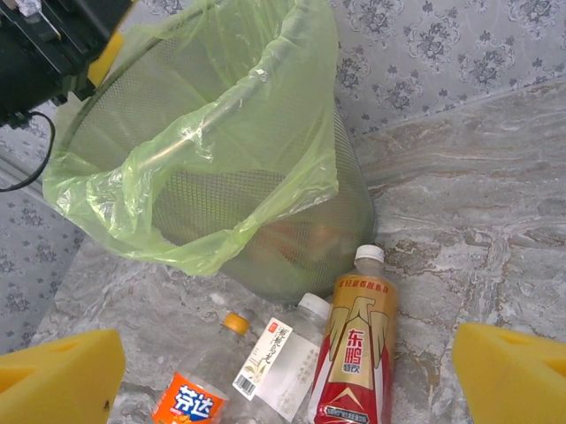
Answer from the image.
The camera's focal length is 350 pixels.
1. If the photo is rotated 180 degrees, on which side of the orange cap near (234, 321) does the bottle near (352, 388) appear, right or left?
left
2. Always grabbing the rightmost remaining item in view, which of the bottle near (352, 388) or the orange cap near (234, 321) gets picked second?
the orange cap
